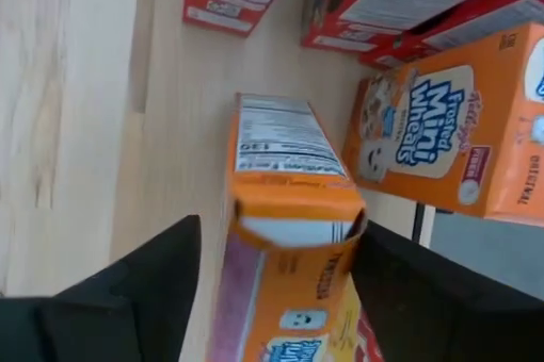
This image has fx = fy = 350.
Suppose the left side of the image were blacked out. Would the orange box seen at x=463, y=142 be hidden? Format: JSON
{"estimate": "no"}

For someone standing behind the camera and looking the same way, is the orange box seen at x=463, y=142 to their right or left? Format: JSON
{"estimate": "right"}

